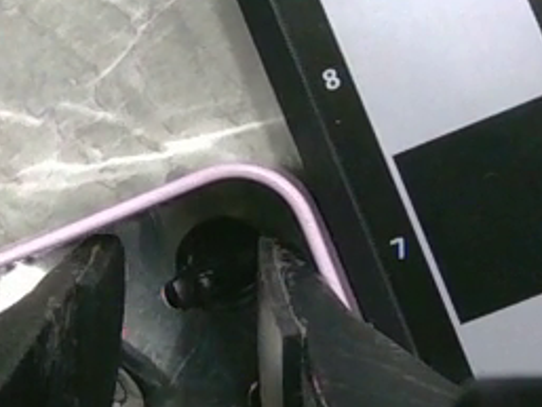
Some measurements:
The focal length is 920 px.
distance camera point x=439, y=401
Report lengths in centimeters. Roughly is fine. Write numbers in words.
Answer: Eight centimetres.
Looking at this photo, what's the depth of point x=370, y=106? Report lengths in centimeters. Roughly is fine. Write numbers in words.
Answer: Sixteen centimetres.
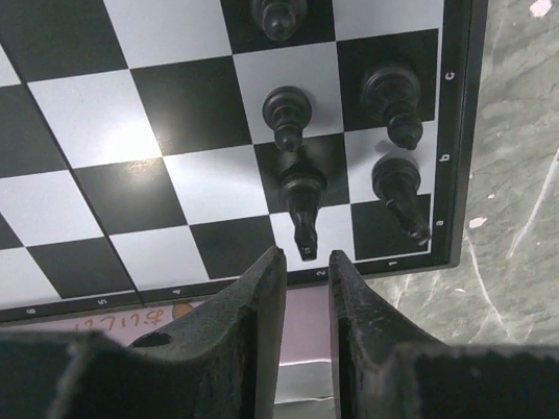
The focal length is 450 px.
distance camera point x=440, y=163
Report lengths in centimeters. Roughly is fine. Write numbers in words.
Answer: Sixteen centimetres.
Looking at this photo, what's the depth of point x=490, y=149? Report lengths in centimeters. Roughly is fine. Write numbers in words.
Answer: Eighteen centimetres.
